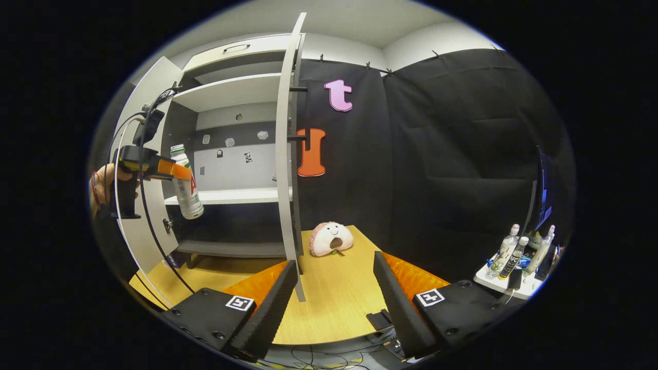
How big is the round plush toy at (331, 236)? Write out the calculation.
Physical size ≈ 18.9 cm
Edge pixels: (309, 243), (349, 231)
Size in pixels = sqrt((349 - 309)^2 + (243 - 231)^2) = 42 px
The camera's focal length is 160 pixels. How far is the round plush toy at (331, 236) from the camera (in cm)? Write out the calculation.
Distance from the camera = focal length * physical size / size in pixels = 160 * 18.9 / 42 = 72.0 cm
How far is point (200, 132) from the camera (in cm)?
58.3
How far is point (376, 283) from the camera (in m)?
0.50
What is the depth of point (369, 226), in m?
1.09
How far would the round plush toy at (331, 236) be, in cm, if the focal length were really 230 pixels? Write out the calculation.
Distance from the camera = focal length * physical size / size in pixels = 230 * 18.9 / 42 = 103.5 cm
